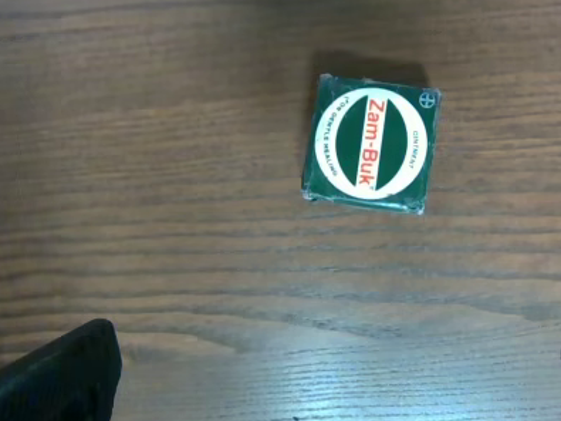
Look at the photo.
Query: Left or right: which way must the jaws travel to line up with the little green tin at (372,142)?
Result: Right, as far as I can tell.
